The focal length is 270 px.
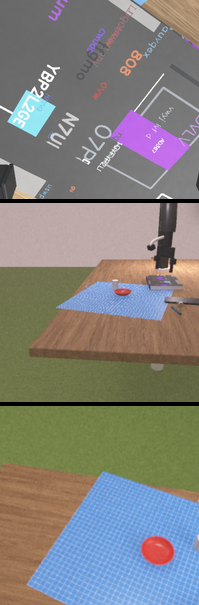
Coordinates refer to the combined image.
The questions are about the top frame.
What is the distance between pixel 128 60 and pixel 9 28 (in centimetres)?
7.4

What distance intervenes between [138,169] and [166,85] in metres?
0.066

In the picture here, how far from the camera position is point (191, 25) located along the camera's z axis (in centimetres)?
18.3

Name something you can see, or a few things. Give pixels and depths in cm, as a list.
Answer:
- book (82, 99): 17.5 cm

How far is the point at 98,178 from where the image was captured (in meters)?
0.200

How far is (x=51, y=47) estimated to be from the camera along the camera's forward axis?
0.528ft

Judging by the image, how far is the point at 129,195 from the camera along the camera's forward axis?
0.207 meters

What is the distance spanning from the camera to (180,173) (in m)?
0.202

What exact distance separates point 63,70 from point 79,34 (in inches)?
0.97

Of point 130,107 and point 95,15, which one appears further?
point 130,107

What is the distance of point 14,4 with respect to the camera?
5.93 inches

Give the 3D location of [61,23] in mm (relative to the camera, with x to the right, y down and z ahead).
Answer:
(-22, -44, 156)

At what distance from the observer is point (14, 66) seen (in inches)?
6.47

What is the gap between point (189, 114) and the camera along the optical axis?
0.183 m

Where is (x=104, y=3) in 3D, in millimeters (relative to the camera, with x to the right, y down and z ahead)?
(3, -55, 153)
